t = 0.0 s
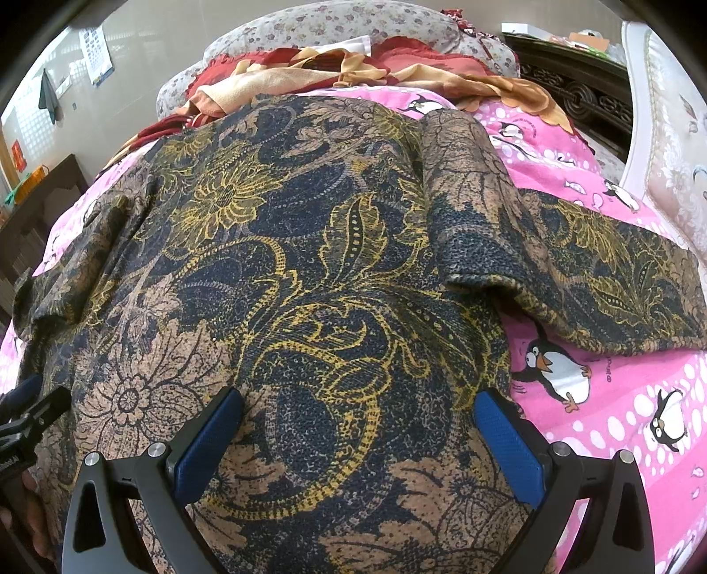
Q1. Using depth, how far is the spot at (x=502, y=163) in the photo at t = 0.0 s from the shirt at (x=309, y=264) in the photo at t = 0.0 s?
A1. Measured point to point, the spot at (x=502, y=163) in the photo at t = 0.0 s and the shirt at (x=309, y=264) in the photo at t = 0.0 s are 13.1 cm apart.

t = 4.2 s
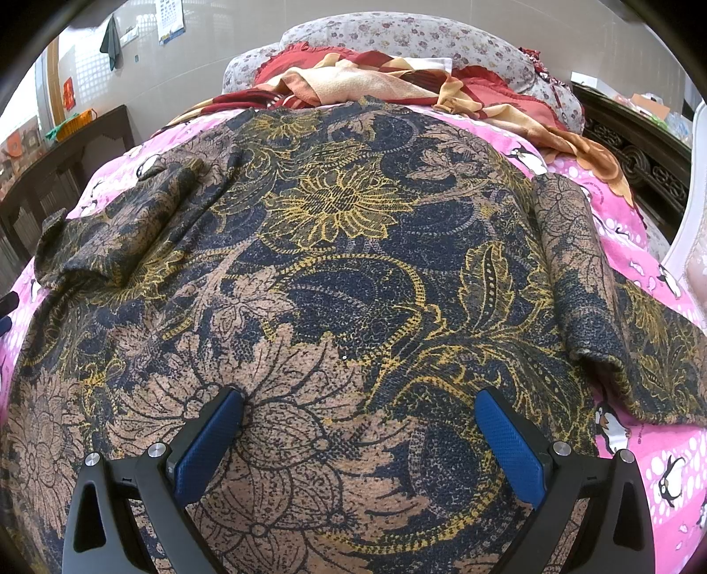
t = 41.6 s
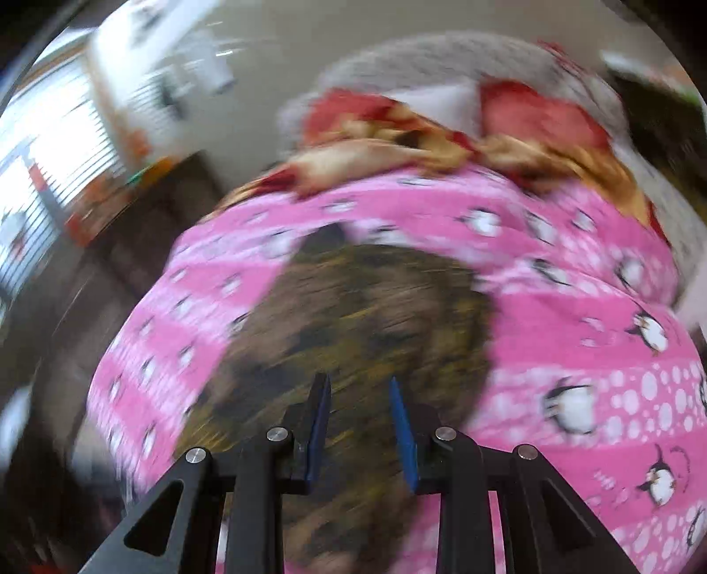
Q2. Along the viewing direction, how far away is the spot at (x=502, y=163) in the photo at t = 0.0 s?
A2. The range from the camera to the spot at (x=502, y=163) in the photo at t = 0.0 s is 13.1 cm.

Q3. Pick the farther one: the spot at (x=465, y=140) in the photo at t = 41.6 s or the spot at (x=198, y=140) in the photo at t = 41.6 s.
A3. Given the spot at (x=465, y=140) in the photo at t = 41.6 s and the spot at (x=198, y=140) in the photo at t = 41.6 s, the farther one from the lens is the spot at (x=198, y=140) in the photo at t = 41.6 s.

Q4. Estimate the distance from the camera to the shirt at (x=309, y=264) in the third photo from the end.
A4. The distance between the camera and the shirt at (x=309, y=264) in the third photo from the end comes out to 13.1 cm.

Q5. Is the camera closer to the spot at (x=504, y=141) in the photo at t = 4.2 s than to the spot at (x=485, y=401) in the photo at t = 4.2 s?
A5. no

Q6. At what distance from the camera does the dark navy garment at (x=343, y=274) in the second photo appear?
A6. Along the camera's viewing axis, the dark navy garment at (x=343, y=274) in the second photo is 13.9 cm out.

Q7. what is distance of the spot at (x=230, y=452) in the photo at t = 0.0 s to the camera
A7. The depth of the spot at (x=230, y=452) in the photo at t = 0.0 s is 8.8 cm.

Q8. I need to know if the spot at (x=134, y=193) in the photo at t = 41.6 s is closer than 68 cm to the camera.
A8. no

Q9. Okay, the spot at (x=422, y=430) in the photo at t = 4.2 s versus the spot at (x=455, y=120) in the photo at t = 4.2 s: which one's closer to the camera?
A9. Of the two, the spot at (x=422, y=430) in the photo at t = 4.2 s and the spot at (x=455, y=120) in the photo at t = 4.2 s, the one nearest the camera is the spot at (x=422, y=430) in the photo at t = 4.2 s.

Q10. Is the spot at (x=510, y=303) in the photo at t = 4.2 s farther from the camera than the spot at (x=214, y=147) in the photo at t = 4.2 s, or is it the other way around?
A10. Of the spot at (x=510, y=303) in the photo at t = 4.2 s and the spot at (x=214, y=147) in the photo at t = 4.2 s, the more remote from the camera is the spot at (x=214, y=147) in the photo at t = 4.2 s.

